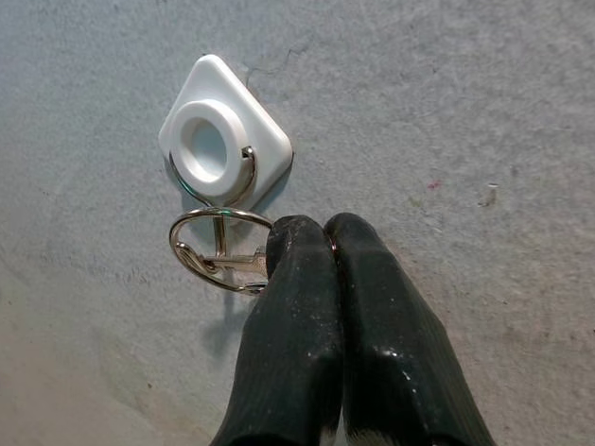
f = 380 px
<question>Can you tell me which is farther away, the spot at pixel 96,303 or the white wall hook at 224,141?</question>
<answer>The spot at pixel 96,303</answer>
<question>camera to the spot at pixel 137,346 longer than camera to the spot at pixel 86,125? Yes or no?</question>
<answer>Yes</answer>
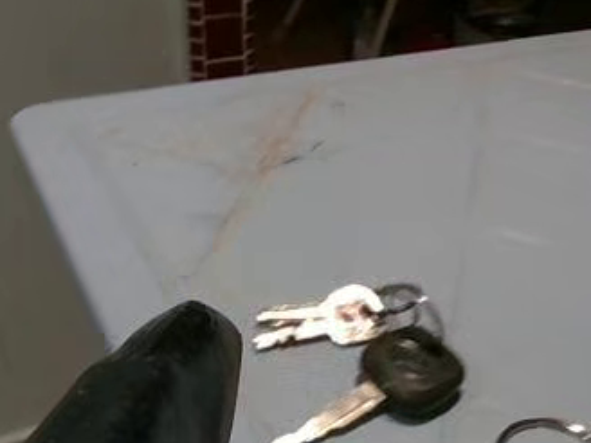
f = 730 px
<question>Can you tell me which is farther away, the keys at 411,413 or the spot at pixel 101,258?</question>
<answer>The spot at pixel 101,258</answer>
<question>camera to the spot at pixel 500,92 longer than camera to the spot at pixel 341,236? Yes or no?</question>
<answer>Yes</answer>
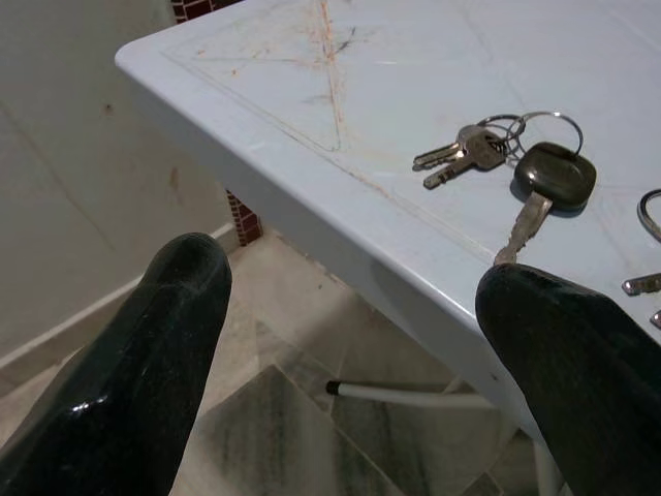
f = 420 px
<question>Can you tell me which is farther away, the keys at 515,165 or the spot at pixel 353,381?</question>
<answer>The spot at pixel 353,381</answer>
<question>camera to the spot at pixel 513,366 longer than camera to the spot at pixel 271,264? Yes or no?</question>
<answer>No</answer>
